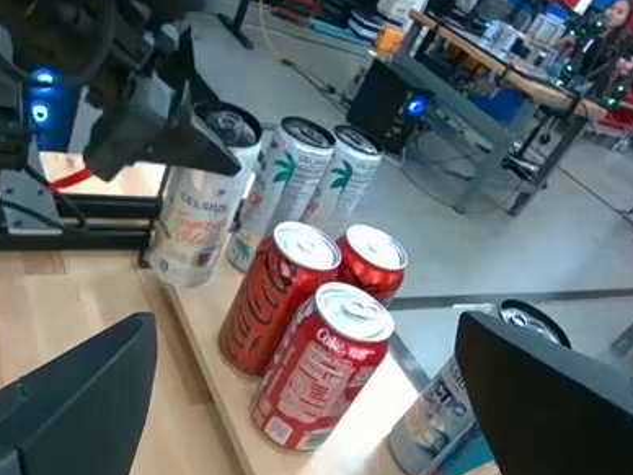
### Checking: how far is pixel (576,340) from my camera right now, in mm? No need to be exact.
I'd say 2615 mm.

### Which has the larger depth value, pixel (177,56) or pixel (287,26)?
I think pixel (287,26).

### Range to pixel (49,61), in mm? No need to be exact.
Somewhere near 297 mm.

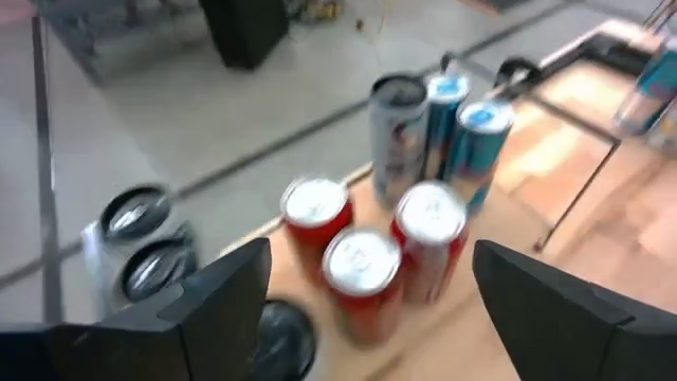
### Checking: how far is pixel (454,174) from my camera right now, in mm? No need to be exact.
I'd say 366 mm.

### Which has the larger depth value, pixel (446,305) or pixel (36,237)?
I think pixel (36,237).

### Range to pixel (401,360), in mm? No need to be exact.
Somewhere near 358 mm.

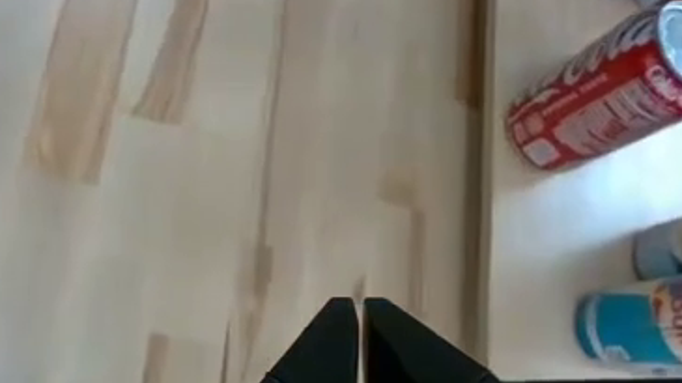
### Checking: how far is pixel (608,6) from my camera right now, in mm? No need to be exact.
I'd say 520 mm.

### Which has the larger depth value, pixel (202,51) or pixel (651,60)?
I think pixel (202,51).

### Range to pixel (453,169), in mm? No need to be exact.
Somewhere near 460 mm.

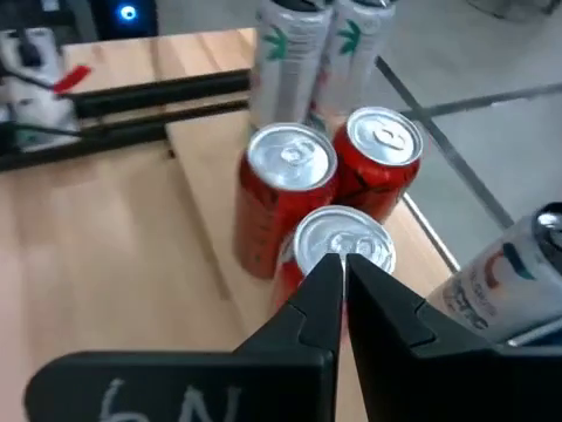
### Checking: how far is pixel (343,82) from my camera right now, in mm? No need to be exact.
I'd say 342 mm.

### Which has the larger depth value, pixel (239,220) or pixel (368,286)?
I think pixel (239,220).

### Range to pixel (46,162), in mm? No need to be exact.
Somewhere near 404 mm.

